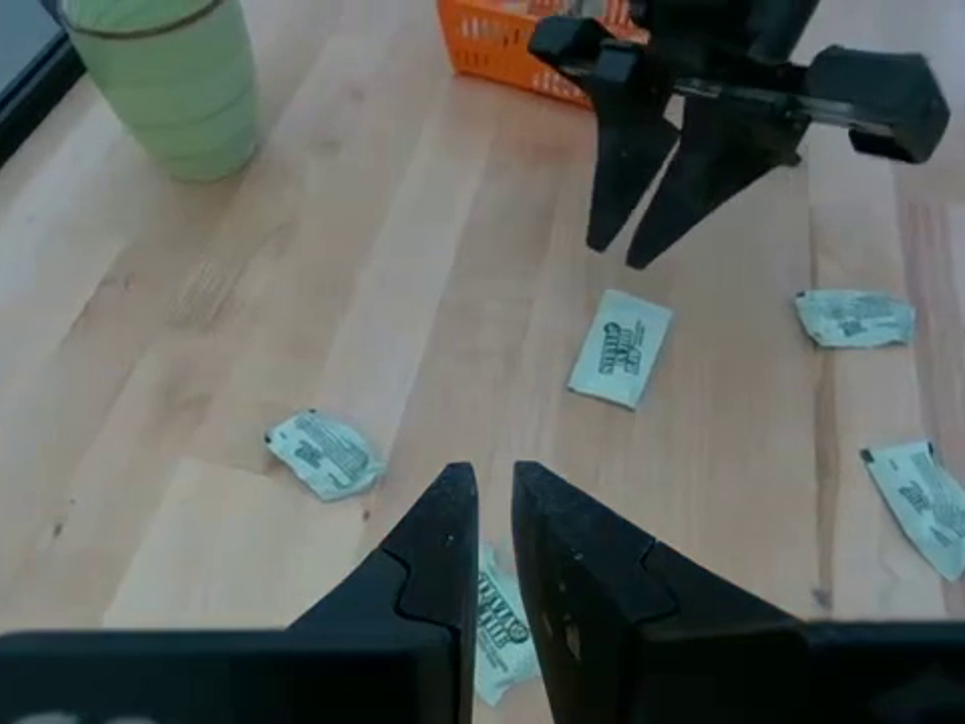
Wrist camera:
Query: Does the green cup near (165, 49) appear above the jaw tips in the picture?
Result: Yes.
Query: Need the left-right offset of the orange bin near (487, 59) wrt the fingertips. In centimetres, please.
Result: Right: 2.7 cm.
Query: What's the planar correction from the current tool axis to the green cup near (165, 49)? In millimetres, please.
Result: Left: 137 mm; up: 94 mm.
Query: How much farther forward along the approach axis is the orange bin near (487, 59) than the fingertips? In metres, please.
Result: Around 0.362 m.
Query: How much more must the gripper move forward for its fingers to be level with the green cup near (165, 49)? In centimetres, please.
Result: Around 24.7 cm.
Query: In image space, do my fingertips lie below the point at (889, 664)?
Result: No.
